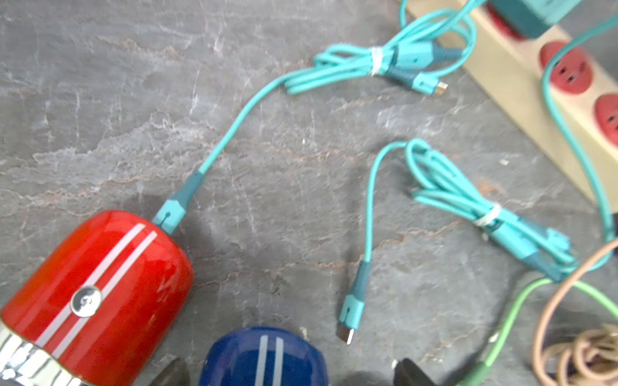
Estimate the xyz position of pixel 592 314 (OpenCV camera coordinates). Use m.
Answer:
(0.173, 0.070, 0.180)

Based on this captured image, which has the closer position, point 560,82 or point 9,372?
point 9,372

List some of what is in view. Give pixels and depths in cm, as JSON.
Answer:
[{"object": "red shaver", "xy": [97, 297], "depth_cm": 10.1}]

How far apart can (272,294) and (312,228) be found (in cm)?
4.0

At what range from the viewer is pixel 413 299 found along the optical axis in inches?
6.29

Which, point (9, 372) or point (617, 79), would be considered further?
point (617, 79)

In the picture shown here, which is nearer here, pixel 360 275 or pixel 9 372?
pixel 9 372

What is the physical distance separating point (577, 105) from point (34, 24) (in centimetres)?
32.9

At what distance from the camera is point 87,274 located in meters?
0.103

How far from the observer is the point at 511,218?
0.535 feet

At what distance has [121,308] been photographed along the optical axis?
0.337 feet

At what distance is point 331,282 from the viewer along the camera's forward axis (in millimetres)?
153

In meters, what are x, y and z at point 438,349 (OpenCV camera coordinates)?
(0.070, 0.080, 0.155)

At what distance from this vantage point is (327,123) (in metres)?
0.181

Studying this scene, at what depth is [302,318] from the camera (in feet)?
0.475

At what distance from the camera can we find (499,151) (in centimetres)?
20.1

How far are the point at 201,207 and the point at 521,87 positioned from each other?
21.4 cm

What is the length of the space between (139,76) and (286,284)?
14.3cm
